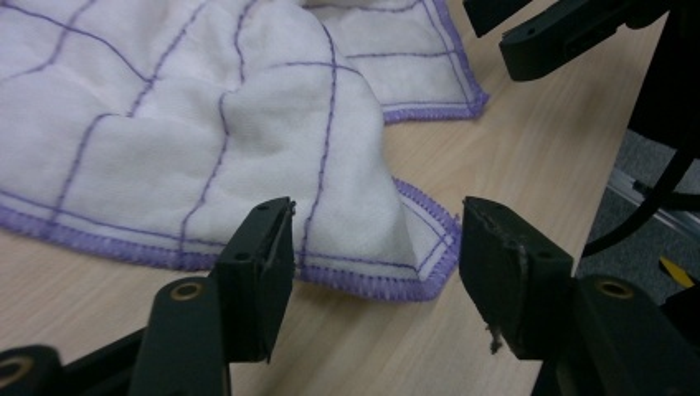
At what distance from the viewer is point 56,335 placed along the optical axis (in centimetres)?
10.8

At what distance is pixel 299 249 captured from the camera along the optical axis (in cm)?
10.3

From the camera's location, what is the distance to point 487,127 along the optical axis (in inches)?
7.57

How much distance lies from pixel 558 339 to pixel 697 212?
5.076 feet

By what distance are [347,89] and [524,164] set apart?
101 millimetres

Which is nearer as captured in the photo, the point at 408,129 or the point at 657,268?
the point at 408,129

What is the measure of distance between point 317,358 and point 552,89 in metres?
0.208

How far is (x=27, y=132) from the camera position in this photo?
0.137 m

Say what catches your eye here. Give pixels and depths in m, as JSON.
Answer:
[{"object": "white cloth", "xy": [205, 139], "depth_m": 0.152}]

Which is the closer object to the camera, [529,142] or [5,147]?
[5,147]

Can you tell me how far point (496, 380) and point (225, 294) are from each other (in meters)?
0.108

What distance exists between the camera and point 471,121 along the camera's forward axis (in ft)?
0.631

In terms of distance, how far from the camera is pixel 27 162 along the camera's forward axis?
132 millimetres

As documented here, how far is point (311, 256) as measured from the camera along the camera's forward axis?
0.106 m

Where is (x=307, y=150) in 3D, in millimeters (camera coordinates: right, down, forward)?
(-17, -19, 140)

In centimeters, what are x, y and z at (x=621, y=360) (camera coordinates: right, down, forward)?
(3.6, 2.2, 4.7)

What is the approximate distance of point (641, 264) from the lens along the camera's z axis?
1078 mm

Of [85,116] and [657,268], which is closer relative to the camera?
[85,116]
